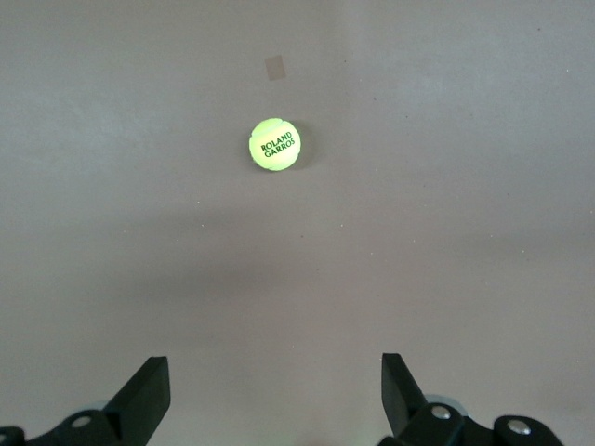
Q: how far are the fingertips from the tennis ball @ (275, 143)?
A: My estimate: 33.7 centimeters.
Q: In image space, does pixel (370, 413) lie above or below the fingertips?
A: In the frame, pixel (370, 413) is below the fingertips.
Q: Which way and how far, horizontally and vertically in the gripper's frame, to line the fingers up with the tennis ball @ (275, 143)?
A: Shift 2.1 centimeters to the left and 14.2 centimeters up.
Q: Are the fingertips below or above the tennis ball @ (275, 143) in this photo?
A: In the photo, the fingertips are below the tennis ball @ (275, 143).
